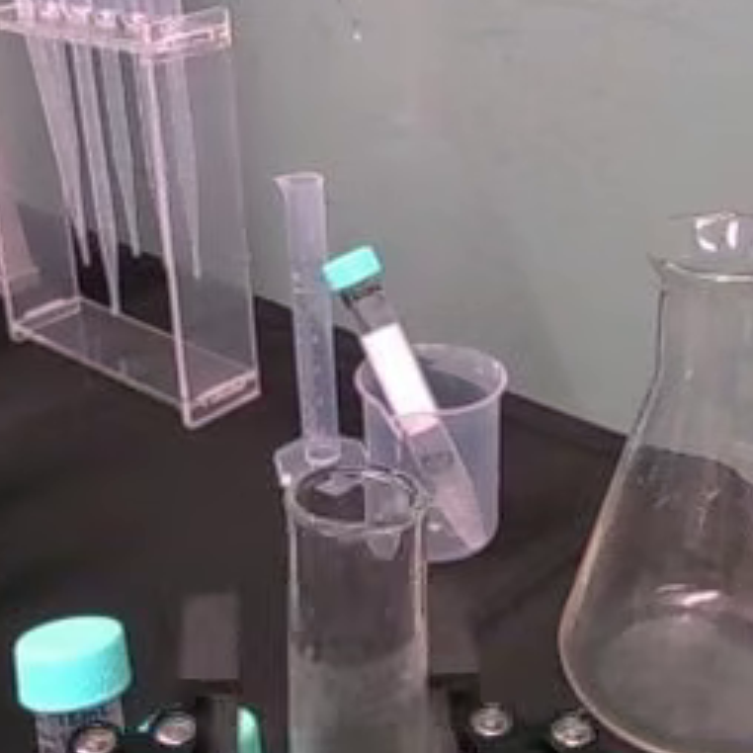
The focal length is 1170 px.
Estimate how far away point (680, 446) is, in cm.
33.0
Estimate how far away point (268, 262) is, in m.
1.086
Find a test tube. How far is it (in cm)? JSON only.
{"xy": [69, 662], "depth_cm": 21.8}
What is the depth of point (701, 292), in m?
0.310
